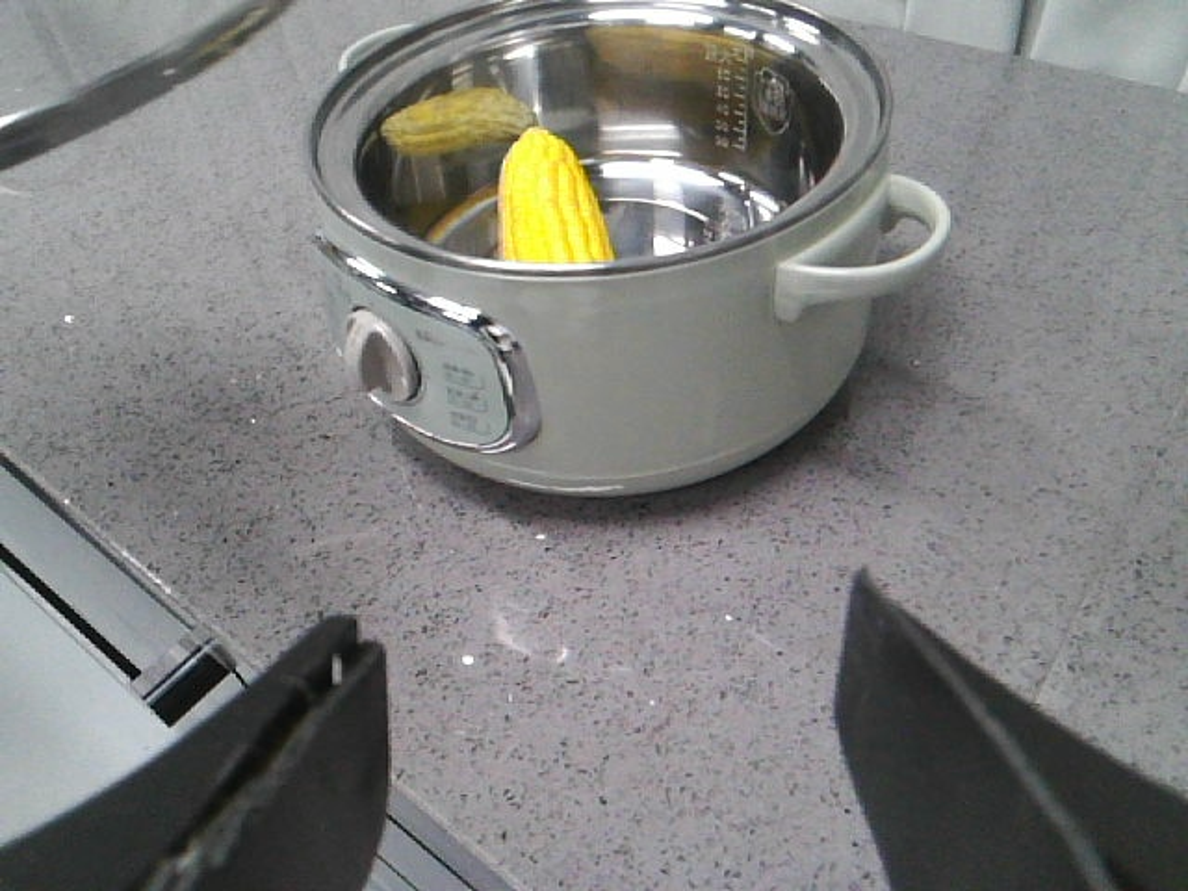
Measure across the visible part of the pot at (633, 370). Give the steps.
Physical size ≈ 23.2 cm
Opposite edges: (318, 248), (943, 248)
Size in the image = 943 - 318 = 625 px
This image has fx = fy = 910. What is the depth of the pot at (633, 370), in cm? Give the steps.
Depth = focal length × physical size / size in the image = 910 × 23.2 / 625 = 33.8 cm
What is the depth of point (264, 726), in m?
0.086
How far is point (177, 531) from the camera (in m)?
0.414
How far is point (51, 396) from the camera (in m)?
0.485
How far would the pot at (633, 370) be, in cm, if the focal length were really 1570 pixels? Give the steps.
Depth = focal length × physical size / size in the image = 1570 × 23.2 / 625 = 58.3 cm
